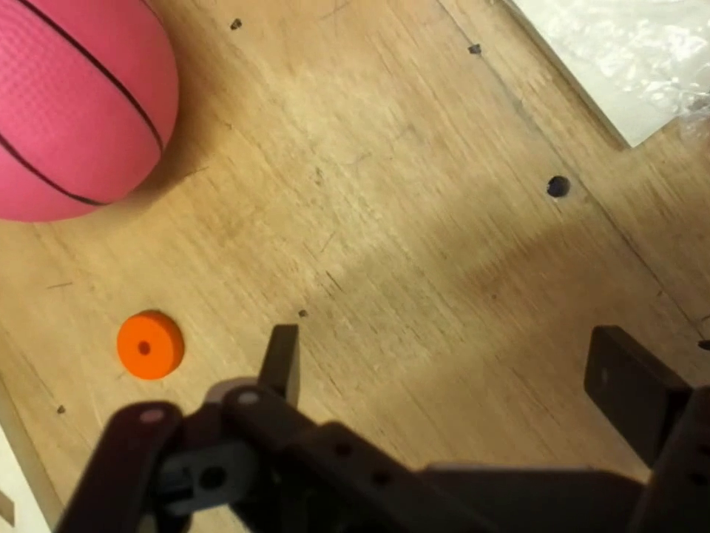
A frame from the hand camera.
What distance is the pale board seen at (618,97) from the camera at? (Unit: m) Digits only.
0.215
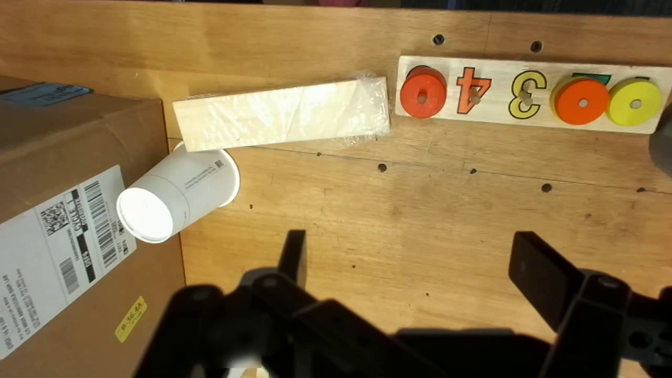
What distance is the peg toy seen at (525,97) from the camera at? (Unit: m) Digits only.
0.328
